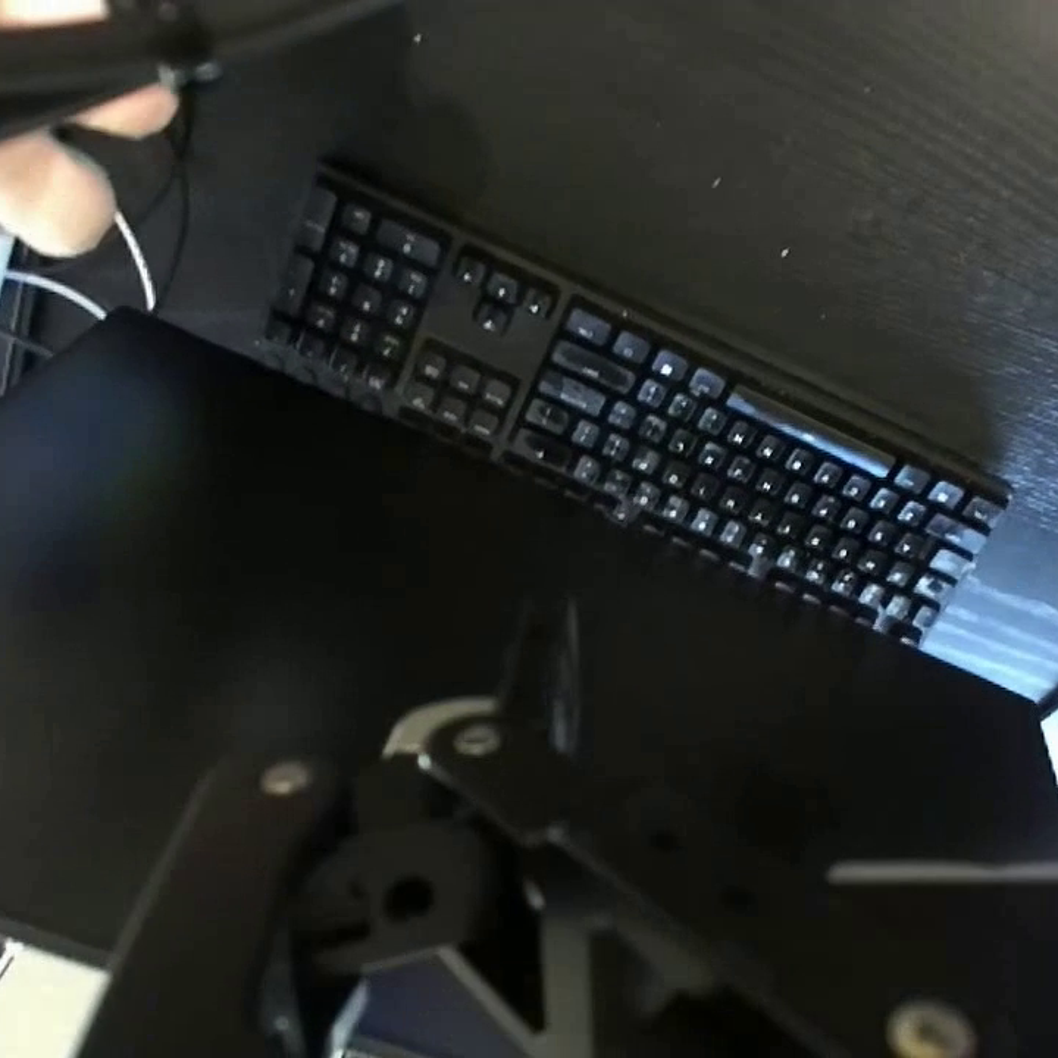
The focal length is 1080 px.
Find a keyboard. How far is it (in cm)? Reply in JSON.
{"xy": [654, 416], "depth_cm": 61.2}
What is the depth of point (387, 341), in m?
0.59
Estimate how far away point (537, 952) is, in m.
0.10
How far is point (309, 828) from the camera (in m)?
0.10
